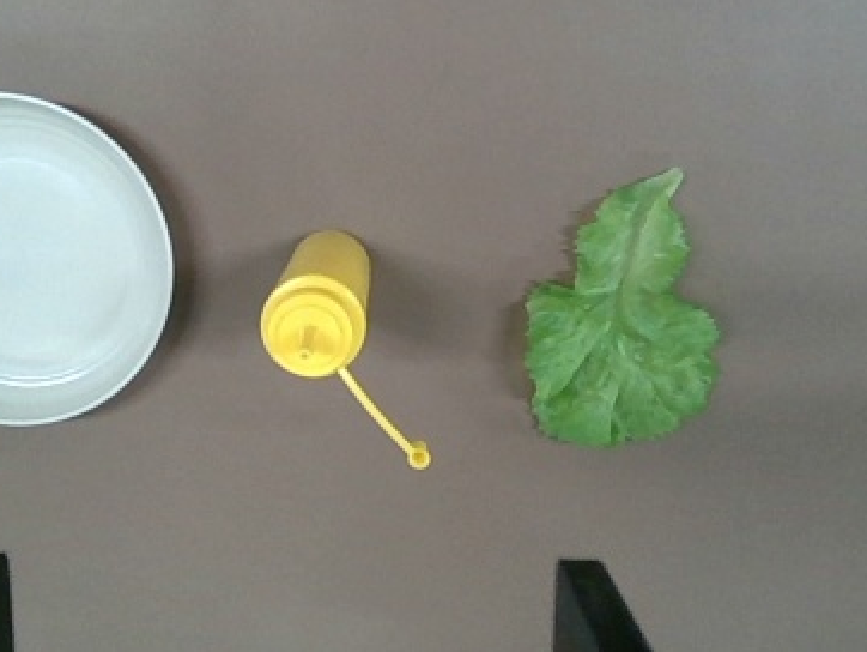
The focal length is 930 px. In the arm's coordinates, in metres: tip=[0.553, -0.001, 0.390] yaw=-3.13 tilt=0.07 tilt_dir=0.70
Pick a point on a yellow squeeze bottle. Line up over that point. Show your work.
Yellow squeeze bottle: at (317, 305)
Where the gripper would land: (356, 268)
Error right in the image ~ -0.015 m
Error up in the image ~ -0.006 m
Image right, in the arm's axes = (cos(yaw), sin(yaw)) = (cos(-3.13), sin(-3.13)) = (-1.000, -0.012)
Image up, in the arm's axes = (-sin(yaw), cos(yaw)) = (0.012, -1.000)
Move = error right * image right + error up * image up = -0.015 * (-1.000, -0.012) + (-0.006) * (0.012, -1.000) = (0.015, 0.006) m
Target = tip + move = (0.553, -0.001) + (0.015, 0.006) = (0.568, 0.005) m
Length of the move = sqrt(0.015**2 + 0.006**2) = 0.016 m
Lined up before the move (within 0.02 m)? 0.016 < 0.02, so yes
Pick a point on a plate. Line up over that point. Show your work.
Plate: at (3, 240)
Where the gripper would land: (356, 268)
Error right in the image ~ -0.215 m
Error up in the image ~ 0.000 m
Image right, in the arm's axes = (cos(yaw), sin(yaw)) = (cos(-3.13), sin(-3.13)) = (-1.000, -0.012)
Image up, in the arm's axes = (-sin(yaw), cos(yaw)) = (0.012, -1.000)
Move = error right * image right + error up * image up = -0.215 * (-1.000, -0.012) + 0.000 * (0.012, -1.000) = (0.215, 0.003) m
Target = tip + move = (0.553, -0.001) + (0.215, 0.003) = (0.768, 0.002) m
Length of the move = sqrt(0.215**2 + 0.003**2) = 0.215 m
Lined up before the move (within 0.02 m)? 0.215 >= 0.02, so no
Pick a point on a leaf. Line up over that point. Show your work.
Leaf: at (621, 353)
Where the gripper would land: (356, 268)
Error right in the image ~ 0.150 m
Error up in the image ~ -0.064 m
Image right, in the arm's axes = (cos(yaw), sin(yaw)) = (cos(-3.13), sin(-3.13)) = (-1.000, -0.012)
Image up, in the arm's axes = (-sin(yaw), cos(yaw)) = (0.012, -1.000)
Move = error right * image right + error up * image up = 0.150 * (-1.000, -0.012) + (-0.064) * (0.012, -1.000) = (-0.151, 0.062) m
Target = tip + move = (0.553, -0.001) + (-0.151, 0.062) = (0.402, 0.061) m
Length of the move = sqrt((-0.151)**2 + 0.062**2) = 0.163 m
Lined up before the move (within 0.02 m)? 0.163 >= 0.02, so no
